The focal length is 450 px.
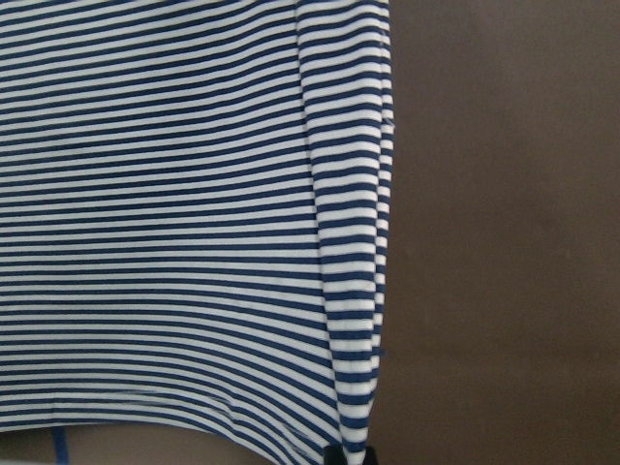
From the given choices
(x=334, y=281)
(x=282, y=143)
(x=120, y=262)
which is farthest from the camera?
(x=120, y=262)

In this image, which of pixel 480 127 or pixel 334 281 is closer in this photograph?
pixel 334 281

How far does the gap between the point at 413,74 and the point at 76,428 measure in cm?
27.6

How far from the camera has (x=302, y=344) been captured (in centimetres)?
18.4

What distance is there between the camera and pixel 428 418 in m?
0.241

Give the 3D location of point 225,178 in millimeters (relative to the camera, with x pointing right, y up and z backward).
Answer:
(-42, 26, -219)

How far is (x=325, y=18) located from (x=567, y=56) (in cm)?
11.5

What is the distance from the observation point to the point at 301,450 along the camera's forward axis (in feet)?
0.594

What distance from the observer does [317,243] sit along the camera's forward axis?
0.189 m

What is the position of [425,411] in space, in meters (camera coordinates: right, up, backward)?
(0.062, -0.097, -0.241)

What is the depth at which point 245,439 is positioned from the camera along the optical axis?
0.210 metres

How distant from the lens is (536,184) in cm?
21.8

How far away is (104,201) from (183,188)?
0.145 ft

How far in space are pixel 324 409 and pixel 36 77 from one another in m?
0.223

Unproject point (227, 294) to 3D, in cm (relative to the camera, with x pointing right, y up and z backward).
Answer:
(-3.9, -2.9, -20.8)

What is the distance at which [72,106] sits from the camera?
0.235m

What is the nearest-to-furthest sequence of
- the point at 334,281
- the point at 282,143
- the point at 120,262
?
the point at 334,281
the point at 282,143
the point at 120,262

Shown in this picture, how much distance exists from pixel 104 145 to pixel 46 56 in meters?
0.059

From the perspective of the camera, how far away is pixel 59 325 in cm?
23.5

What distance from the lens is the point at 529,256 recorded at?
22.2 cm

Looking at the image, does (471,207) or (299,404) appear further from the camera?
(471,207)

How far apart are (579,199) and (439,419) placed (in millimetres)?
134

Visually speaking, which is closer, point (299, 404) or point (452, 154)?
point (299, 404)
